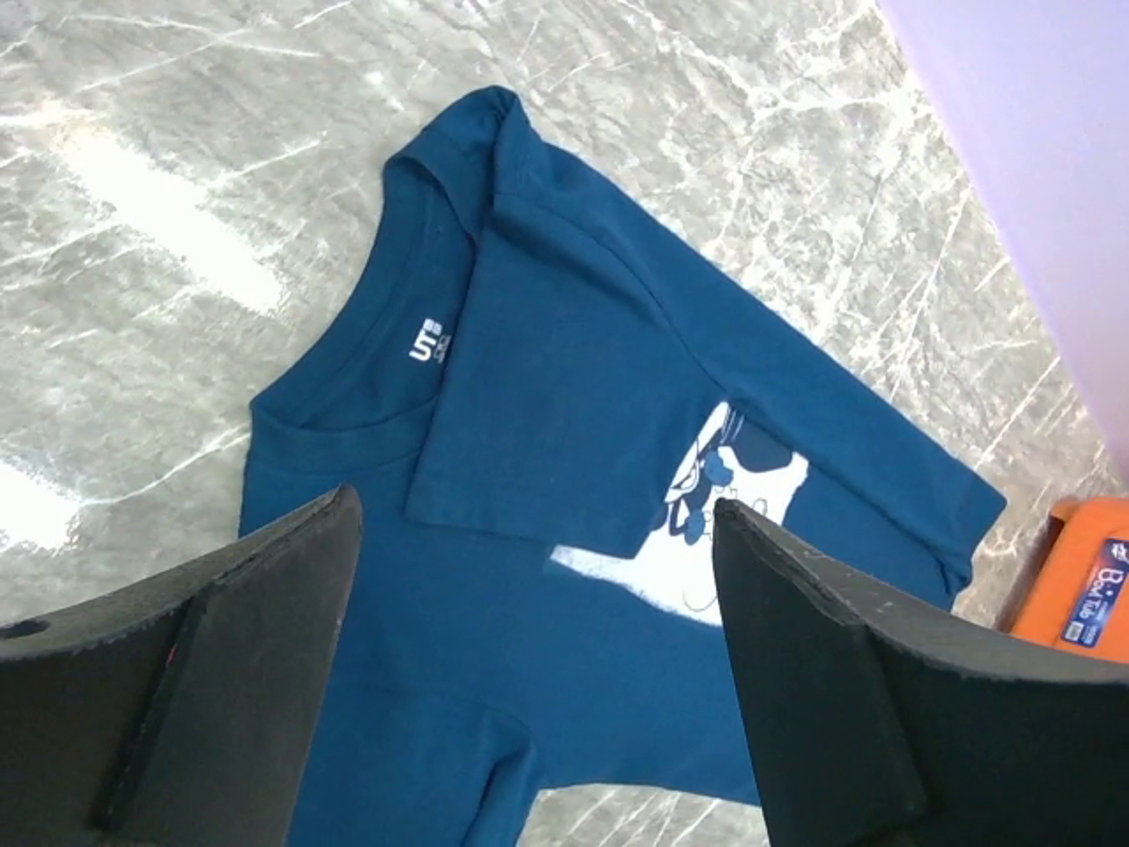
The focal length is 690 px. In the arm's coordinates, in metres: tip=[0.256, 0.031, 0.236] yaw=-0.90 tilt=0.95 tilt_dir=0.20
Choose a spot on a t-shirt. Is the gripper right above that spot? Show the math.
T-shirt: pixel (538, 387)
Where the gripper would land: (313, 434)
Gap right in the image ≈ 0.126 m
Gap up in the image ≈ 0.024 m
Image right, in the arm's axes = (cos(yaw), sin(yaw)) = (cos(-0.90), sin(-0.90)) = (0.622, -0.783)
Image up, in the arm's axes = (-sin(yaw), cos(yaw)) = (0.783, 0.622)
Move = gap right × image right + gap up × image up = 0.126 × (0.622, -0.783) + 0.024 × (0.783, 0.622) = (0.097, -0.084) m
Target = tip + move = (0.256, 0.031) + (0.097, -0.084) = (0.353, -0.053) m
Distance to move = √(0.097² + (-0.084)²) = 0.128 m
Lined up (within 0.02 m)? 0.128 ≥ 0.02, so no
